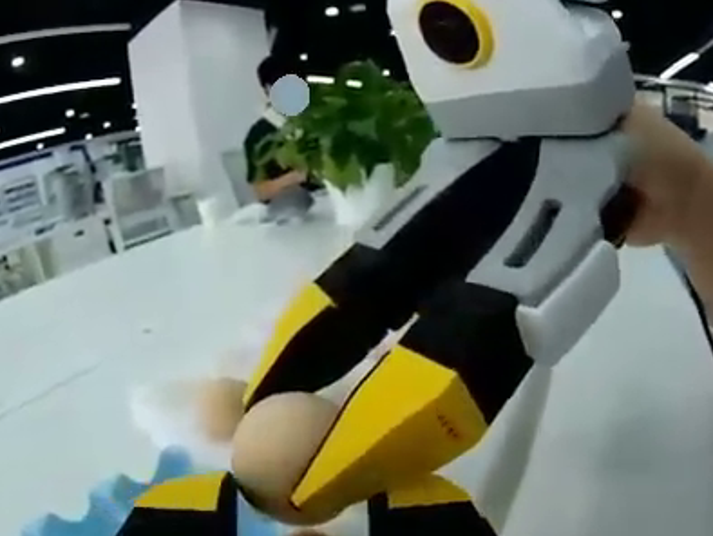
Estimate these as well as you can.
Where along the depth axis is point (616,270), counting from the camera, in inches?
3.2 inches
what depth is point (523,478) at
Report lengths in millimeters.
175 millimeters
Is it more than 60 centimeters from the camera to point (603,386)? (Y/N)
N
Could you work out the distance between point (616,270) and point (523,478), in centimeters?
14.9 centimeters
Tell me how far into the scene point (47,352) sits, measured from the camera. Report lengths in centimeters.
35.7 centimeters
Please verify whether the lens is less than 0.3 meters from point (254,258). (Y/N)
N
